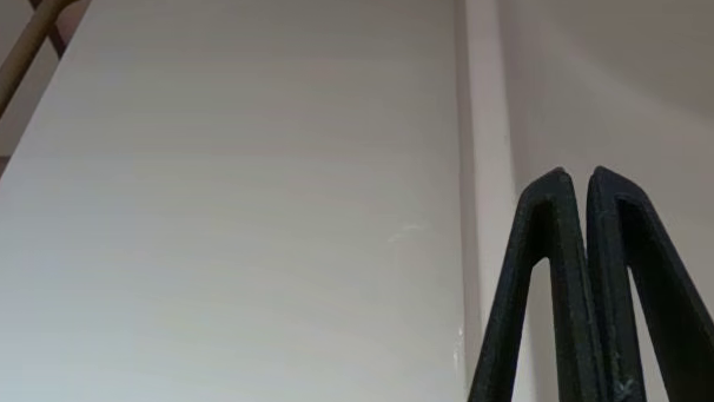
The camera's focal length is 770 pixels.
Q: Determine whether pixel (561, 43) is positioned at a distance of less than 860mm from the camera.
A: yep
Q: How far away does pixel (85, 222) sit from the point where this was shot? Answer in a sentence.
A: In this image, the depth of pixel (85, 222) is roughly 386mm.
Q: Let me check the distance from pixel (443, 302) to pixel (561, 43). Tell me briefly.
A: Straight-line distance, pixel (443, 302) to pixel (561, 43): 187mm.
